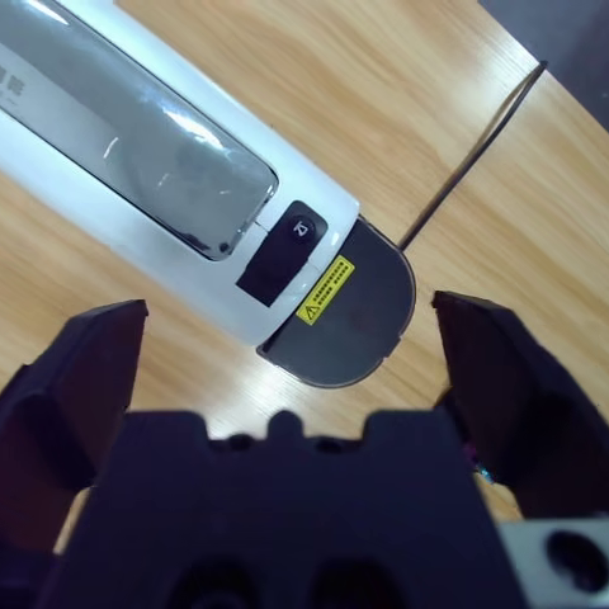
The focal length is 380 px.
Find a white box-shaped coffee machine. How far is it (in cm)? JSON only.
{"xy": [119, 164], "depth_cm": 16.2}
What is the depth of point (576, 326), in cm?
44.1
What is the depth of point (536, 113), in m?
0.410
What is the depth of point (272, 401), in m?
0.405
